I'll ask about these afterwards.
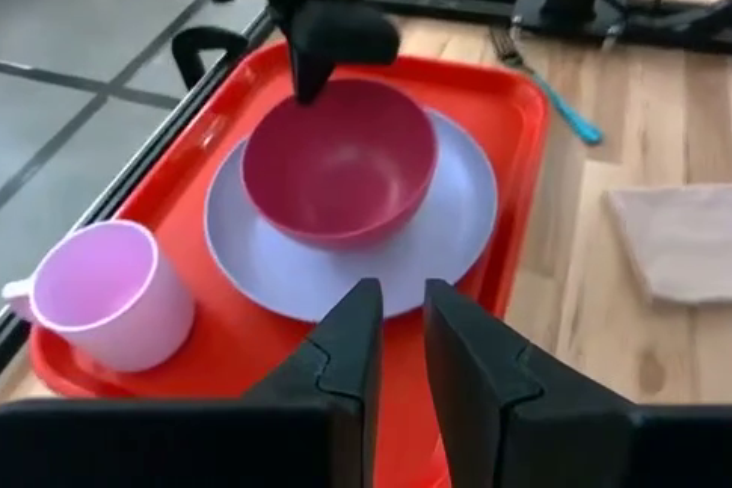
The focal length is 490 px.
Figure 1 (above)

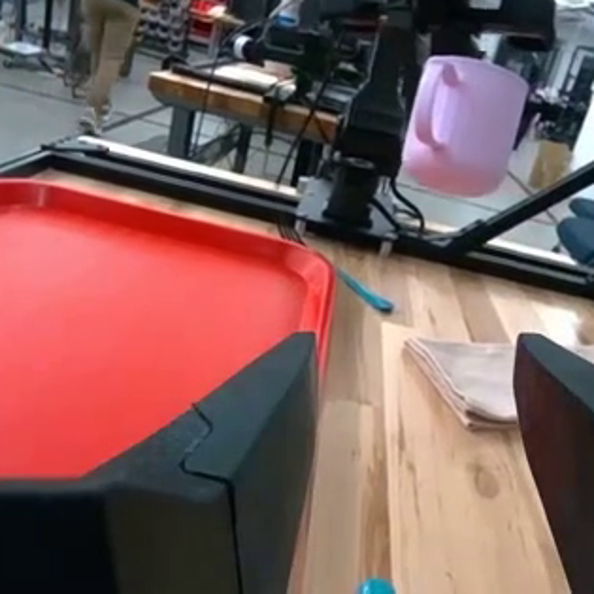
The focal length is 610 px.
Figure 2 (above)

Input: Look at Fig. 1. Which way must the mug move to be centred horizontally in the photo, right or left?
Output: Right
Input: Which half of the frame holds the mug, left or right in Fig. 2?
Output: Right
